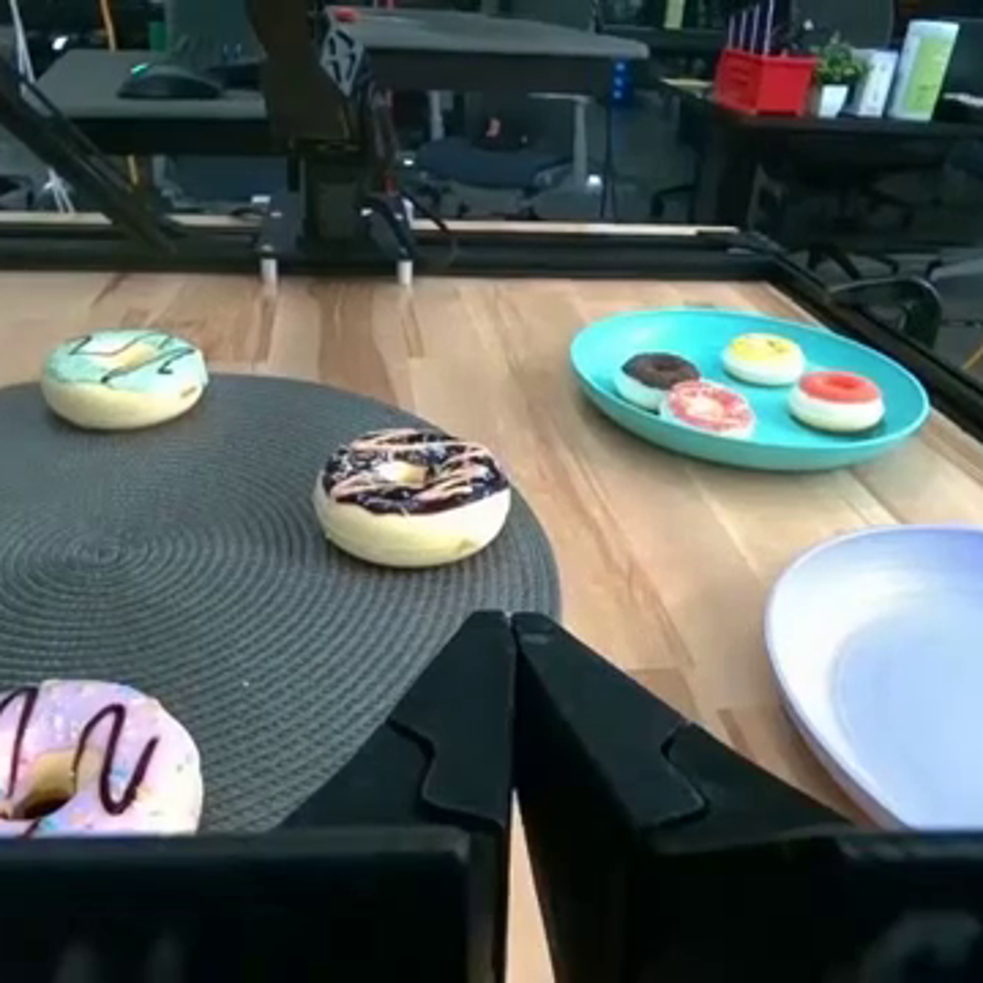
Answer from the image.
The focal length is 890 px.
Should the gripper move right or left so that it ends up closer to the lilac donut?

Left

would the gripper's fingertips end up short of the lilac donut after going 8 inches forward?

No

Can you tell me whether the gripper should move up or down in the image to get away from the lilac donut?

Up

